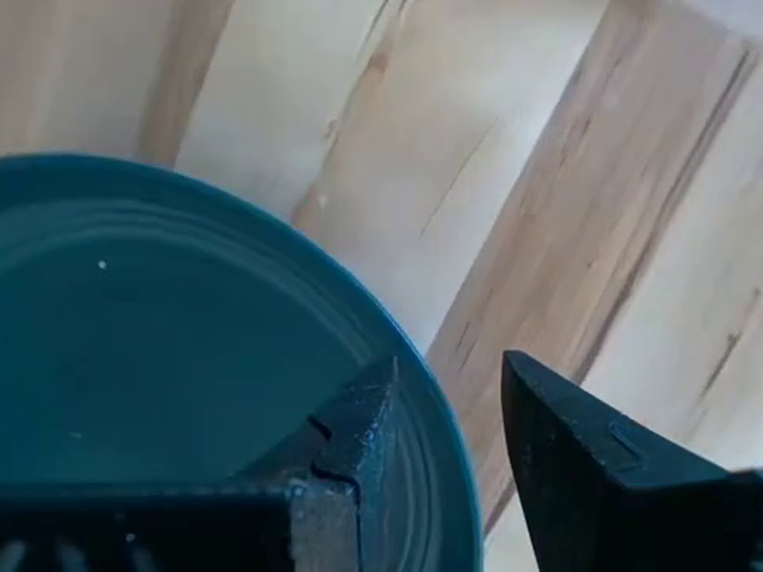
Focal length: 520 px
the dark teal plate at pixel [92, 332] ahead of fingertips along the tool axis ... 4.6 centimeters
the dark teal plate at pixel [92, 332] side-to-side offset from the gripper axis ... Left 10.5 centimeters
